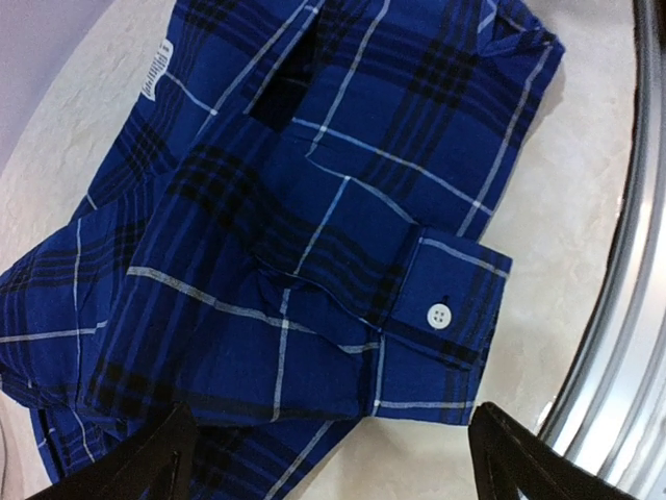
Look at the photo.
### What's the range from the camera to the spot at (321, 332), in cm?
16.1 cm

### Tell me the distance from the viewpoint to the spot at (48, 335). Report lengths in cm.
19.1 cm

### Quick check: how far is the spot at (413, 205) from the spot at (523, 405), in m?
0.128 m

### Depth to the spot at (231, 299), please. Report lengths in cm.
14.4 cm

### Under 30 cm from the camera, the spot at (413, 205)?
yes

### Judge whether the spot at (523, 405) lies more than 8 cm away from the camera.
yes

